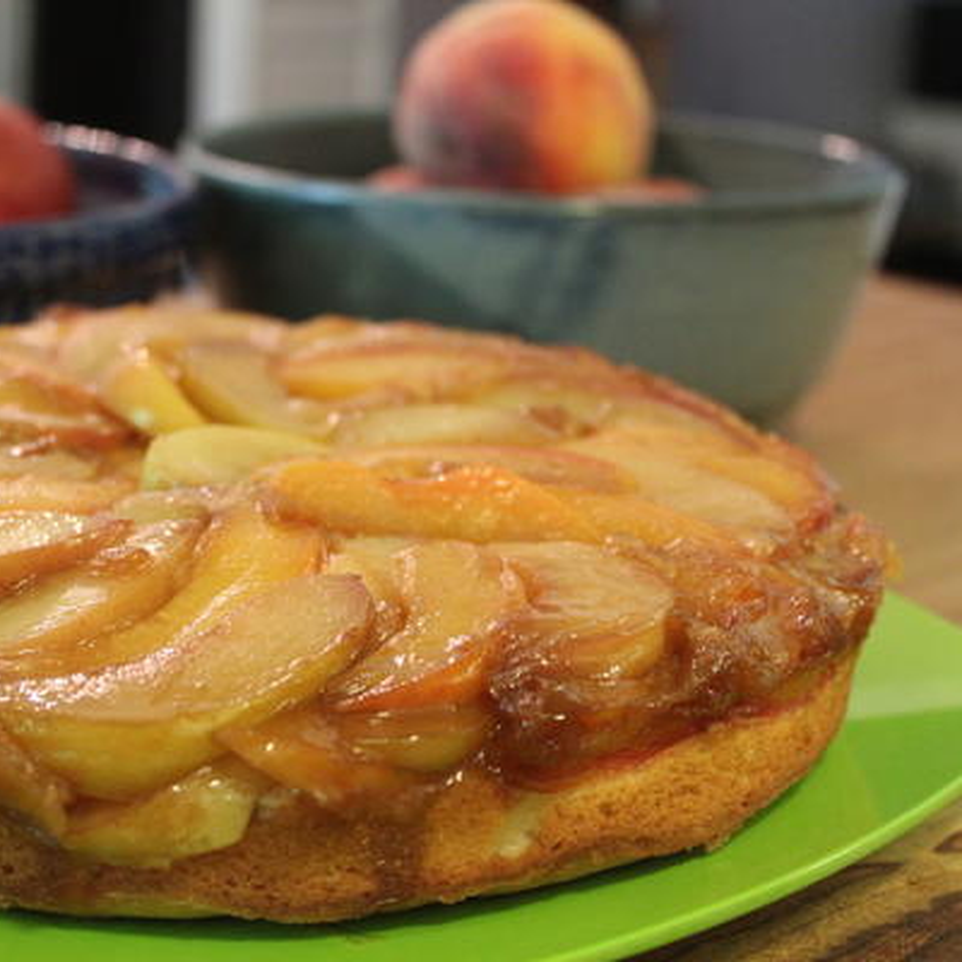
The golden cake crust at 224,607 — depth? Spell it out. forty-seven centimetres
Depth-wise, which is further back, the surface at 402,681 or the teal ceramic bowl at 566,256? the teal ceramic bowl at 566,256
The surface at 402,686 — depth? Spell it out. forty-five centimetres
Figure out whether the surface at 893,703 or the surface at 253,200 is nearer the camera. the surface at 893,703
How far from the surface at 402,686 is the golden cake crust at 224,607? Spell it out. four centimetres
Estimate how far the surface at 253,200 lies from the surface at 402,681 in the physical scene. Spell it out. thirty centimetres
